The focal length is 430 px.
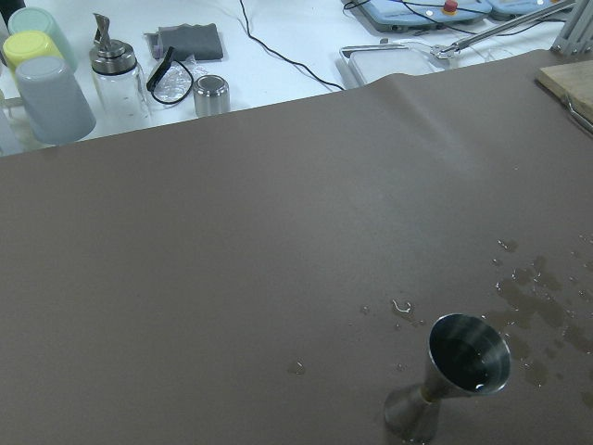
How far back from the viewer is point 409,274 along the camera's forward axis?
0.409 metres

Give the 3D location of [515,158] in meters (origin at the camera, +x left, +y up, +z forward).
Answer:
(-0.270, 0.083, 0.531)

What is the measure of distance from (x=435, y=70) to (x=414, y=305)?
57.5cm

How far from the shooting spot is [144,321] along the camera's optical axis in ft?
1.180

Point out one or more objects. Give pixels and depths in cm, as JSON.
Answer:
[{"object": "jigger", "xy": [456, 372], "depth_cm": 26.5}]

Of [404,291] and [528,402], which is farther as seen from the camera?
[404,291]

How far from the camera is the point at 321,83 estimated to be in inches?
31.05

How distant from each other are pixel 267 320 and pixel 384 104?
352 millimetres

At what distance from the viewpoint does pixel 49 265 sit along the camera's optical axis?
0.387 m

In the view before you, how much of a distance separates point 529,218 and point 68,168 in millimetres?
502

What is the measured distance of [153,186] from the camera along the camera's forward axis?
456mm

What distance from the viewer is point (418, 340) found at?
1.204ft

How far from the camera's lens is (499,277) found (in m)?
0.415

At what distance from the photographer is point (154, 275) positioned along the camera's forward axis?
38.8 cm

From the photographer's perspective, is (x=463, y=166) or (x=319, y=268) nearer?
(x=319, y=268)

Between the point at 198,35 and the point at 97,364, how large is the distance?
2.257ft

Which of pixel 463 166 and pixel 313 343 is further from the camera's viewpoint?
pixel 463 166

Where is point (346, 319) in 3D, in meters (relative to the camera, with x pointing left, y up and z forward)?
(-0.043, -0.082, 0.374)
